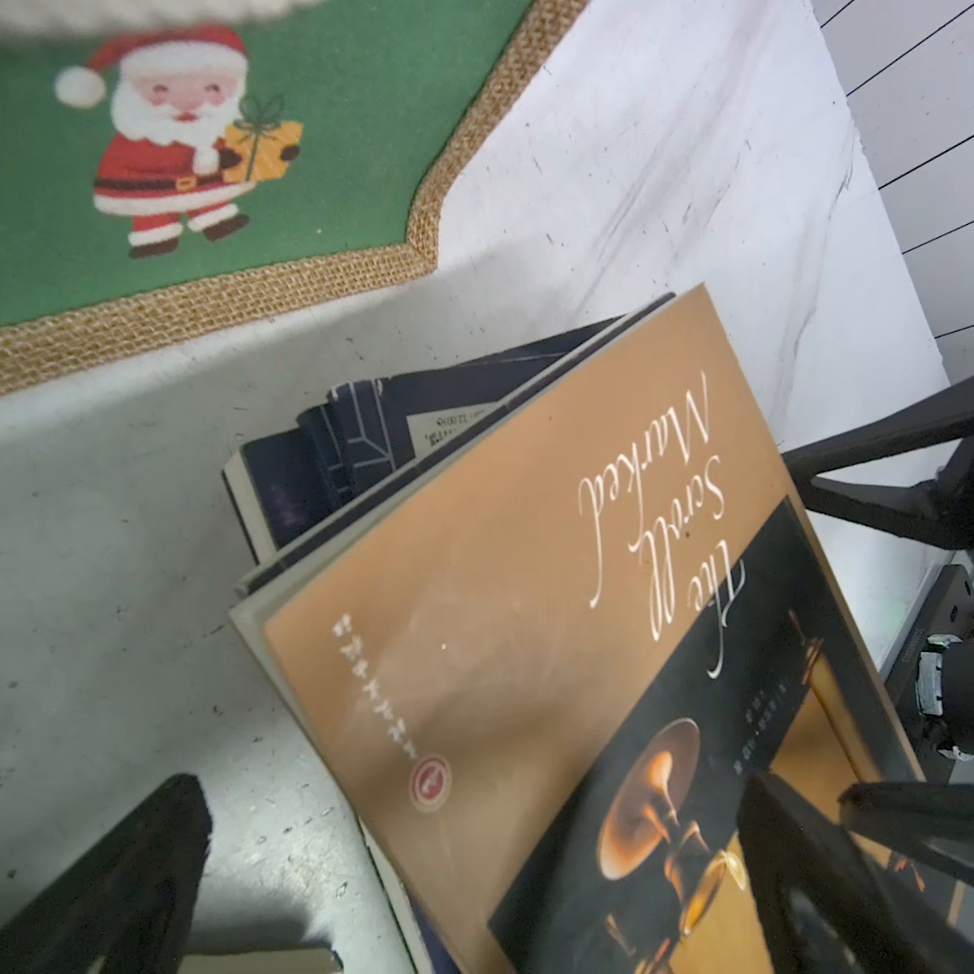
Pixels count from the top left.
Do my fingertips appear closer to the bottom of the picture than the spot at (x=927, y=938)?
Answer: No.
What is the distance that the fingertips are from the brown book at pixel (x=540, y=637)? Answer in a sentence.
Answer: I'd put it at 3.0 centimetres.
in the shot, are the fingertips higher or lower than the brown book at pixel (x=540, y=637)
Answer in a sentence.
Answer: The fingertips are lower in the shot.
